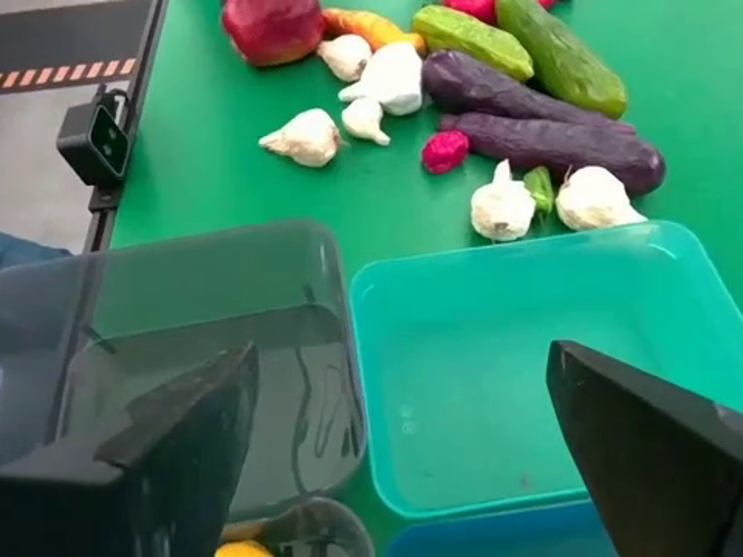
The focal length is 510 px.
A gripper heading camera-right to come level with the green cucumber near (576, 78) halts here. Which error is this, overshot or stopped short?
stopped short
If something struck the green cucumber on its left as seen in the photo, would the green cucumber move toward the middle or the edge of the frame?
the edge
